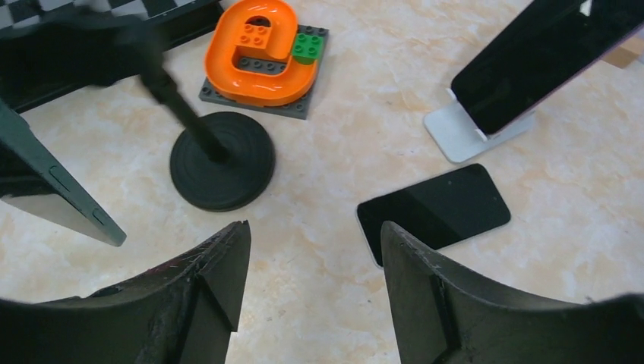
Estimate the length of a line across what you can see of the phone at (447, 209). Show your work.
Physical size ≈ 14.6 cm
Endpoints: (366, 238), (498, 191)
Size in pixels = √((498 − 366)² + (238 − 191)²) = 140 px
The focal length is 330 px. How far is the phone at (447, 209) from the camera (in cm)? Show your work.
Depth = focal length × physical size / size in pixels = 330 × 14.6 / 140 = 34.4 cm
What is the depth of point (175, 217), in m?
0.340
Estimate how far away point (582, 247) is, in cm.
32.5
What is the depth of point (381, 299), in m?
0.311
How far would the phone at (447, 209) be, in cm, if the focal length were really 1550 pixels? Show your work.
Depth = focal length × physical size / size in pixels = 1550 × 14.6 / 140 = 161.6 cm
